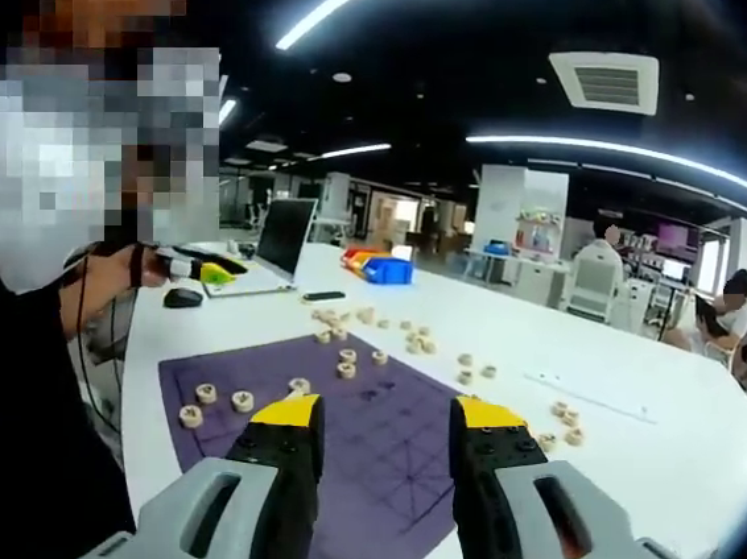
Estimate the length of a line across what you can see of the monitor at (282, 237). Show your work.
Physical span ≈ 22.9 cm
Opposite edges: (274, 268), (294, 199)
Apparent span = √((294 - 274)² + (268 - 199)²) = 72 px
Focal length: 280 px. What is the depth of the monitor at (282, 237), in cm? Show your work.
Distance from the camera = focal length · physical span / apparent span = 280 · 22.9 / 72 = 89.1 cm
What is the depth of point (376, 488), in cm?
19.6
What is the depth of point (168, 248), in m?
0.324
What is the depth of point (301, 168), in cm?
515.0
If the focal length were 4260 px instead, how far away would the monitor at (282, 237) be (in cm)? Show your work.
Distance from the camera = focal length · physical span / apparent span = 4260 · 22.9 / 72 = 1354.9 cm
